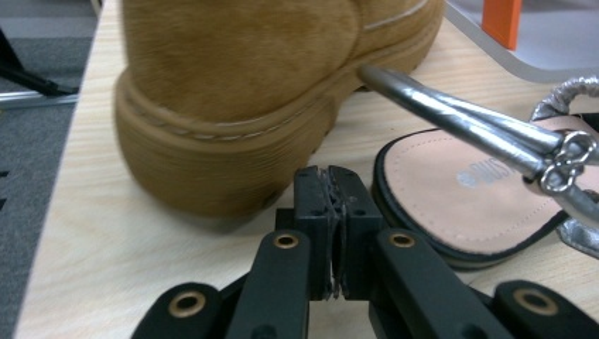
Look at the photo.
Pixel x=106, y=202 and pixel x=55, y=122: which of them is farther from the lens?
(A) pixel x=106, y=202
(B) pixel x=55, y=122
Answer:
(B) pixel x=55, y=122
Give me the range from the camera to pixel x=19, y=150.
(A) 37.6 inches
(B) 65.2 inches
Answer:
(A) 37.6 inches
Of pixel x=384, y=144 and pixel x=34, y=147, which has the smaller depth?
(A) pixel x=34, y=147
(B) pixel x=384, y=144
Answer:
(B) pixel x=384, y=144
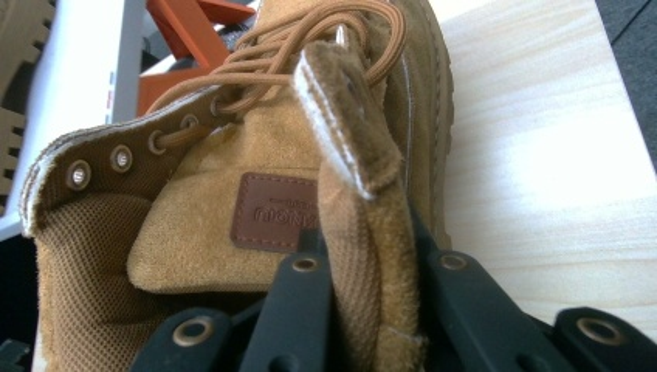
Pixel x=505, y=48 and pixel x=462, y=259: which of them is farther from the lens?
(A) pixel x=505, y=48
(B) pixel x=462, y=259
Answer:
(A) pixel x=505, y=48
Give me the range from the camera to pixel x=522, y=200.
(A) 24.4 inches
(B) 41.1 inches
(C) 14.5 inches
(D) 8.6 inches
Answer:
(D) 8.6 inches
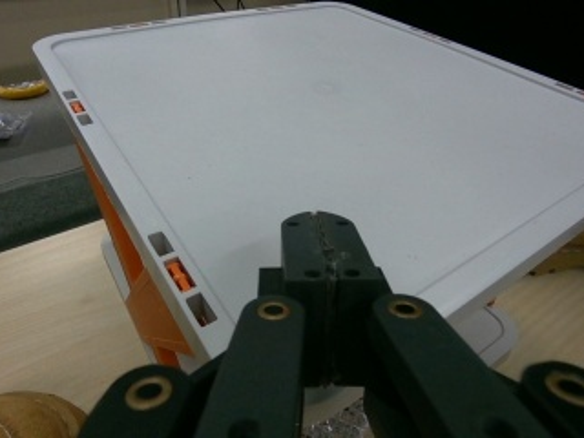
Pixel x=396, y=223 and pixel x=254, y=161: which of them is farther from the lens?
(A) pixel x=396, y=223
(B) pixel x=254, y=161
Answer:
(B) pixel x=254, y=161
Give me the range from the camera to pixel x=269, y=318.
(A) 1.4 inches
(B) 5.1 inches
(C) 9.9 inches
(D) 2.7 inches
Answer:
(D) 2.7 inches
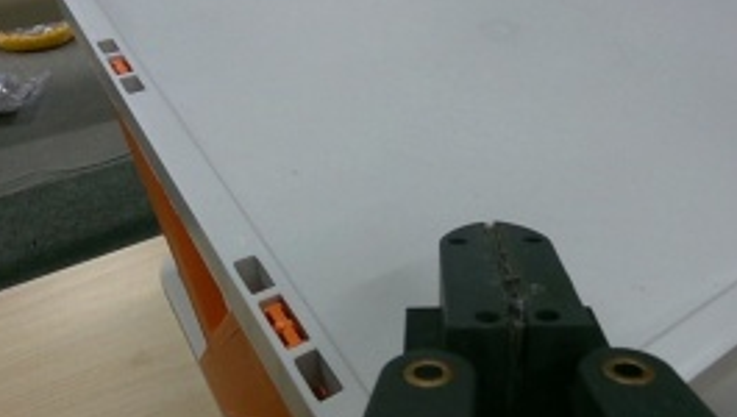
Pixel x=582, y=323 and pixel x=732, y=73: which of them is farther from the lens?
(A) pixel x=582, y=323
(B) pixel x=732, y=73
Answer:
(B) pixel x=732, y=73
Give me the range from the camera to pixel x=674, y=82.
(A) 14.5 inches
(B) 3.3 inches
(C) 7.0 inches
(D) 30.2 inches
Answer:
(C) 7.0 inches
